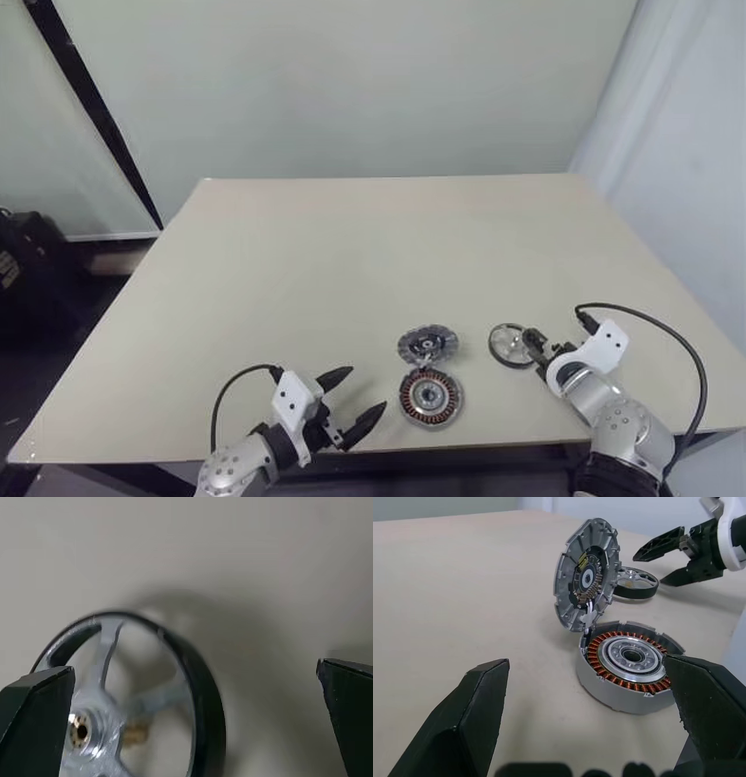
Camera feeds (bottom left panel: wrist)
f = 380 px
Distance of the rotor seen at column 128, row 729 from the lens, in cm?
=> 12.7 cm
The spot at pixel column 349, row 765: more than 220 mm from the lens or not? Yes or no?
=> no
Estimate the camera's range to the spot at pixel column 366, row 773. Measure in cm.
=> 8.3 cm
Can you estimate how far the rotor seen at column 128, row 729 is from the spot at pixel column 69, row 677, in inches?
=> 1.5 in
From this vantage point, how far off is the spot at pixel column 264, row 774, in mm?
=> 112 mm
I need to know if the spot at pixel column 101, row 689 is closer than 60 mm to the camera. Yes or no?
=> no
